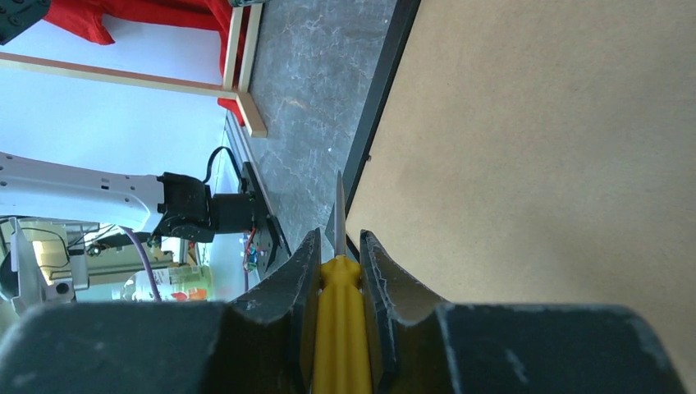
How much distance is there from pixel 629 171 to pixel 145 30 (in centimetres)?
72.5

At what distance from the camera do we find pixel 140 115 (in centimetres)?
70.9

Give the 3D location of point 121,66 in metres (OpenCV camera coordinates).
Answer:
(-0.409, -0.239, 0.639)

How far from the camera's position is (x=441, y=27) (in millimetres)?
198

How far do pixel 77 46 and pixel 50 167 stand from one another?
1.073 ft

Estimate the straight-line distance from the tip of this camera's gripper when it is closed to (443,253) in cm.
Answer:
7.8

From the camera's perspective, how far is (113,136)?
2.347 feet

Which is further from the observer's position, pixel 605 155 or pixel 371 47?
pixel 371 47

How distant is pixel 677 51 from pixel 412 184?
0.440 feet

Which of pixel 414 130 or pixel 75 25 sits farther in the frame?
pixel 75 25

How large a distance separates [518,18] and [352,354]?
157mm

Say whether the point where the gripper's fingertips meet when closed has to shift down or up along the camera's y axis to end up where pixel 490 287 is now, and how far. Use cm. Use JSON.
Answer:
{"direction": "down", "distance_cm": 2.7}

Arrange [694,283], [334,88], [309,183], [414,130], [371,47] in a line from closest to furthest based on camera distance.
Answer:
[694,283]
[414,130]
[371,47]
[334,88]
[309,183]

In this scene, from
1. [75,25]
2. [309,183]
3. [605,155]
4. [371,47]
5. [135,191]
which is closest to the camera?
[605,155]

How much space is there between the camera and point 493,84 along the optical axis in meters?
0.17

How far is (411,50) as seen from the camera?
22.1cm

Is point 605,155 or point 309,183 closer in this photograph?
point 605,155

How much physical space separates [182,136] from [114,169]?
16.0 cm

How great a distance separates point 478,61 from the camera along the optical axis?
176 mm

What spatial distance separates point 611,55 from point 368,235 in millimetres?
110

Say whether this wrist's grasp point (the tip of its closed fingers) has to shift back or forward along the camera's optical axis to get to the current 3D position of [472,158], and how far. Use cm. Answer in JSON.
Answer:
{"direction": "forward", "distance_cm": 3.2}

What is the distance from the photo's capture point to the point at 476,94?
7.00 inches

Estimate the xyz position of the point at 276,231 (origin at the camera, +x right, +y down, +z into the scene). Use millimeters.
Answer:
(-98, 46, 498)

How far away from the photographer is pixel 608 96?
12.7 centimetres

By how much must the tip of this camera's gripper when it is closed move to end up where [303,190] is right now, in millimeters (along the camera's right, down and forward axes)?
(-49, -26, 270)

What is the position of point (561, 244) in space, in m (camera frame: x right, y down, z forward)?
(0.087, 0.019, 0.143)

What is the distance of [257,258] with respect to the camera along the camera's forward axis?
55.1 centimetres
